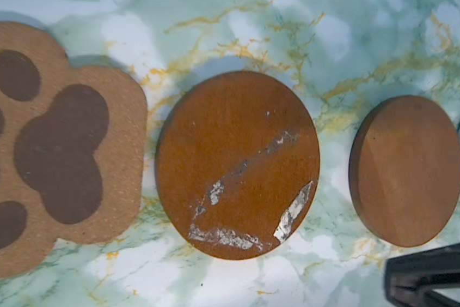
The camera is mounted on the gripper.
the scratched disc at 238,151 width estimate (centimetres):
10.8
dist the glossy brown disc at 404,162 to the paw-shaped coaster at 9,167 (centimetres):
25.8
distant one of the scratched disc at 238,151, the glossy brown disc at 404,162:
glossy brown disc
